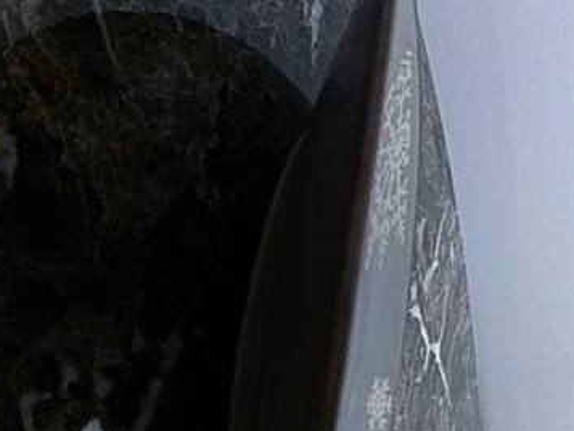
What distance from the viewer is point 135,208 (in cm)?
11.9

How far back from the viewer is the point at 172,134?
0.13 m

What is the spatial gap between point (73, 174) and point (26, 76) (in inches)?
0.86

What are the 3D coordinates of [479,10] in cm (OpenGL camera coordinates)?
(11.6, 12.0, -29.9)

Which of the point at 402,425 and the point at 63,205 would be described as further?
the point at 402,425

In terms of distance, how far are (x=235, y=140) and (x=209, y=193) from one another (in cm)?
1.8

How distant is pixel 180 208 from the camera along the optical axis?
0.13 metres

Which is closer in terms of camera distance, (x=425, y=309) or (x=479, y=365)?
(x=425, y=309)

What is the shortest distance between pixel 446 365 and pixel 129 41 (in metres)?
0.35

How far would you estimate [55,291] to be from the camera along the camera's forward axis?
3.95 inches

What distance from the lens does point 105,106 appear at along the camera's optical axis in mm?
109

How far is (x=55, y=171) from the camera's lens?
9.9 centimetres

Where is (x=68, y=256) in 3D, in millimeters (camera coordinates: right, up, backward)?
(-43, -8, -103)

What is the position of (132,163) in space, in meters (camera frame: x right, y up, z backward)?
(-0.034, 0.011, -0.117)

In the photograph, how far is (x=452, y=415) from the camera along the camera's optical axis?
1.428ft

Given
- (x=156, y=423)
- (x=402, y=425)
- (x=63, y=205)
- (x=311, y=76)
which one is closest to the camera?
(x=63, y=205)

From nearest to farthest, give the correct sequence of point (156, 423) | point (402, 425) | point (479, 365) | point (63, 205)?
point (63, 205)
point (156, 423)
point (402, 425)
point (479, 365)

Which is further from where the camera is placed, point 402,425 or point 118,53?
point 402,425

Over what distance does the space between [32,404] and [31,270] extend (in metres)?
0.03

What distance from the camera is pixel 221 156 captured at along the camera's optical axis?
0.14 metres

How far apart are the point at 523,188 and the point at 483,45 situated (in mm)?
118

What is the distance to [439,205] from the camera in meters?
0.34
